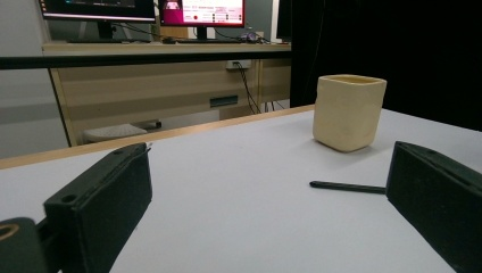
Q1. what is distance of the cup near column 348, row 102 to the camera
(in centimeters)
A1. Maybe 35.6 cm.

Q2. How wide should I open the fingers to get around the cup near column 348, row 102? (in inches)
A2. 3.8 in wide.

